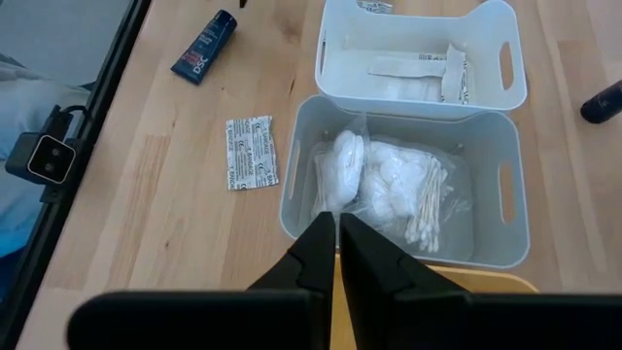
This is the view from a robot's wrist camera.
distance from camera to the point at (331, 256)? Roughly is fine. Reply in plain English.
3 inches from the camera.
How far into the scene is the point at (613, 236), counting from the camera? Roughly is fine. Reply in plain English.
Estimated at 12 inches.
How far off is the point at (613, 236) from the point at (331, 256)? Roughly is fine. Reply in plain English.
~15 inches
